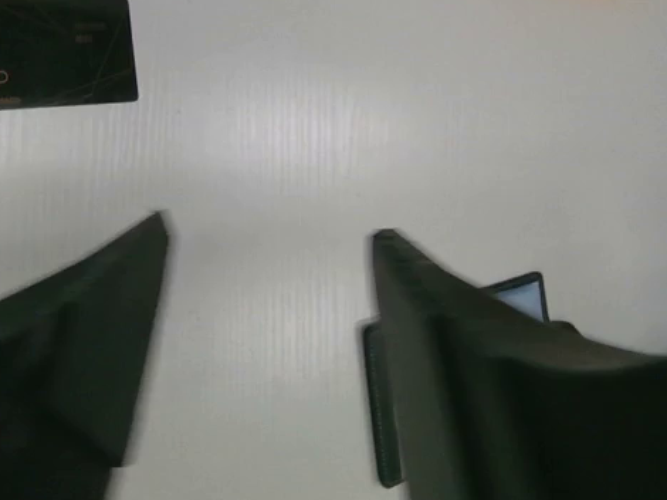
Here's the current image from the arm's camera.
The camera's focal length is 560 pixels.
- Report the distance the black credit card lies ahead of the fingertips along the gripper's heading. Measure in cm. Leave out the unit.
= 12.4
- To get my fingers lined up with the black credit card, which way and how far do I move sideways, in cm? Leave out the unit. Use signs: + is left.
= +11.9
